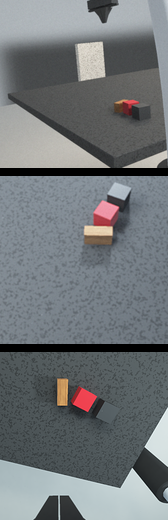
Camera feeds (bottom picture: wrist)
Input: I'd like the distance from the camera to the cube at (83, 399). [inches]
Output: 13.1 inches.
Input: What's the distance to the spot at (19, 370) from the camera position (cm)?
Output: 31.8 centimetres.
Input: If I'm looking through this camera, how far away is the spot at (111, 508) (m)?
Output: 1.780 metres.
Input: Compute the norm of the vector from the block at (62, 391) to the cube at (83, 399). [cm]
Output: 4.7 centimetres.
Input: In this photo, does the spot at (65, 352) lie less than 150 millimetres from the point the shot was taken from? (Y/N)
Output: N.
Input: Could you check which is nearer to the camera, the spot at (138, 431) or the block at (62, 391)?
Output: The block at (62, 391).
